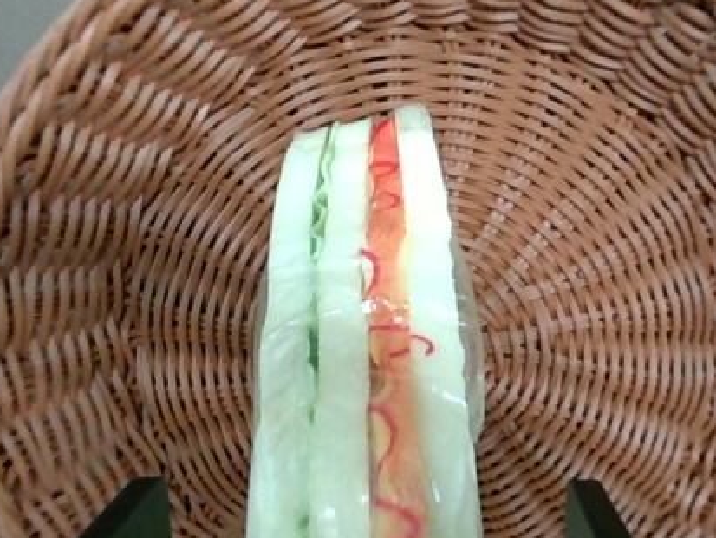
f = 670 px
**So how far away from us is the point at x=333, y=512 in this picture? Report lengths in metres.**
Roughly 0.136 metres

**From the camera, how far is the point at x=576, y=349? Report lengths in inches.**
Roughly 9.1 inches

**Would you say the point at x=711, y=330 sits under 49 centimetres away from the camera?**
Yes

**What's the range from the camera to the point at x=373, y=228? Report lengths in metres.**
Roughly 0.171 metres

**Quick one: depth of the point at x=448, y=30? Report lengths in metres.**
Roughly 0.227 metres

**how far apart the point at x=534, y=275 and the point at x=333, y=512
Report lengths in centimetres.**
Roughly 12.6 centimetres

